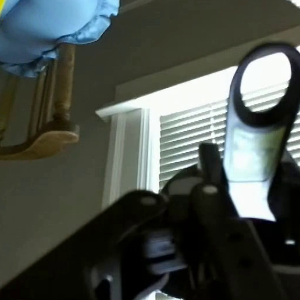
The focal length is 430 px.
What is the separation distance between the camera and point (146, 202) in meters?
0.12

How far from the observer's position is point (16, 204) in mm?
1071

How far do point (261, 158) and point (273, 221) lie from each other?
26 mm

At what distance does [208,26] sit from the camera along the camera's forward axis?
1.08 meters

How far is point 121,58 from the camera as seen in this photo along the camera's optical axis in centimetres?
117.9

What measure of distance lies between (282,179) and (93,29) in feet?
2.71

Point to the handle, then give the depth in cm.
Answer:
(255, 149), 13.7 cm

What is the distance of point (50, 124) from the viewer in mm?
810

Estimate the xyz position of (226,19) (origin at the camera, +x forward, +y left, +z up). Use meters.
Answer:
(1.065, -0.193, 0.331)

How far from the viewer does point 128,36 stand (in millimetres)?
1223

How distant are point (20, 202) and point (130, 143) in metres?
0.32

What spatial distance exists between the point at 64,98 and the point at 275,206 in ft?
2.43

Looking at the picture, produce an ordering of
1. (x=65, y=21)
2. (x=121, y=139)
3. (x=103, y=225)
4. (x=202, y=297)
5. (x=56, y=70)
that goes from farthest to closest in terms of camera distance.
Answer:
(x=121, y=139), (x=56, y=70), (x=65, y=21), (x=103, y=225), (x=202, y=297)

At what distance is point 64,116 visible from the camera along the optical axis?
824 millimetres

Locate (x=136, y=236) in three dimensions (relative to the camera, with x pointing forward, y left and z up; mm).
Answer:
(109, 3, -22)

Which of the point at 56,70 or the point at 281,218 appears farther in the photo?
the point at 56,70

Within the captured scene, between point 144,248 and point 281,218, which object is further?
point 281,218

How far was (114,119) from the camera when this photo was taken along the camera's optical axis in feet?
3.42
